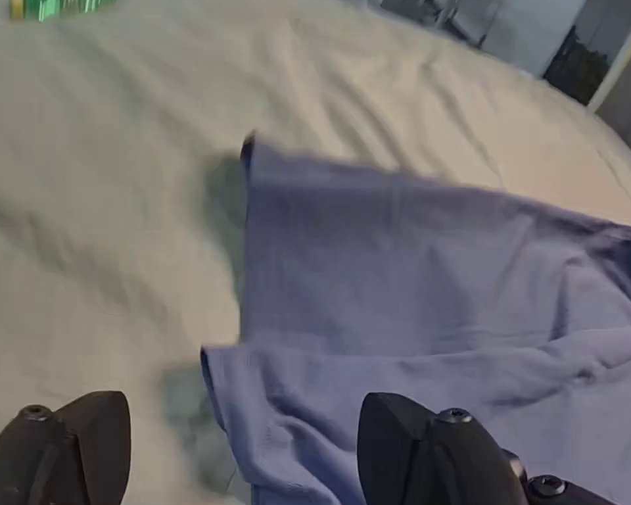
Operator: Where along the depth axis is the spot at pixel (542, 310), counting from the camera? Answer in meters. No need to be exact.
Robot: 0.28 meters or so.
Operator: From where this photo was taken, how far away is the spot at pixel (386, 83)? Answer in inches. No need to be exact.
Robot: 18 inches from the camera.
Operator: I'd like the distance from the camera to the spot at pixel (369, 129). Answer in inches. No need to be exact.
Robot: I'd say 14 inches.
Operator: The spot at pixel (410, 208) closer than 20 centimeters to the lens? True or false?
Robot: False.
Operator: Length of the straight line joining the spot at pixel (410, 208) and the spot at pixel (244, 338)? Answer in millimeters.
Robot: 152 millimeters
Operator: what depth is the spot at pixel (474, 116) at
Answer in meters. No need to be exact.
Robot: Estimated at 0.51 meters.
